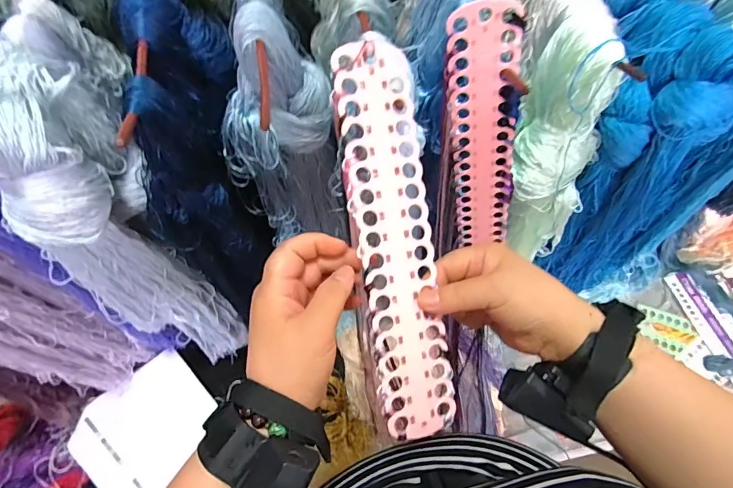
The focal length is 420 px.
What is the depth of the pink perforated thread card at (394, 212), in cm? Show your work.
Edge pixels: (365, 31), (421, 440)
Real size ≈ 31.0 cm
Size in pixels = √((421 − 365)² + (440 − 31)²) = 413 px
Depth = focal length × real size ÷ size in pixels = 420 × 31.0 ÷ 413 = 31.5 cm
